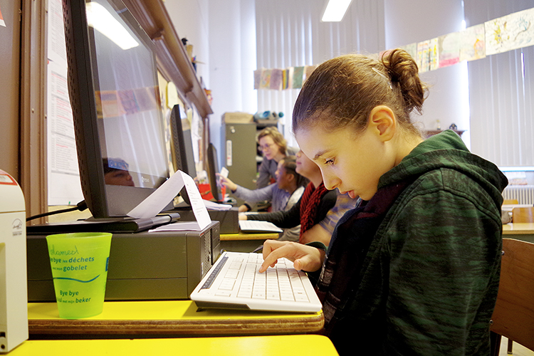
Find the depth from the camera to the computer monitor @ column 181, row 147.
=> approx. 125.2 centimetres
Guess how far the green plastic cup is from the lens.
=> approx. 50.7 centimetres
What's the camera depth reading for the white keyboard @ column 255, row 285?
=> approx. 59.1 centimetres
